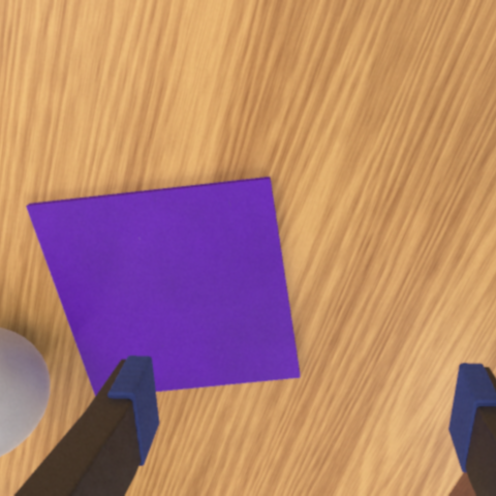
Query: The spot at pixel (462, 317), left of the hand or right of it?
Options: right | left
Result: right
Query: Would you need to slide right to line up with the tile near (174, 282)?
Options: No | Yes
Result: No
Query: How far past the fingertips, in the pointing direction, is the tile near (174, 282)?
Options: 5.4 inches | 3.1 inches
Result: 3.1 inches
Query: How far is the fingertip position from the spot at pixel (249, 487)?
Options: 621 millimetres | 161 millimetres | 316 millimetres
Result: 161 millimetres
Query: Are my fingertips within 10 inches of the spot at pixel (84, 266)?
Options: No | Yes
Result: Yes
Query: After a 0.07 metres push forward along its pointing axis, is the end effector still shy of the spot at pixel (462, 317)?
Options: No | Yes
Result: Yes
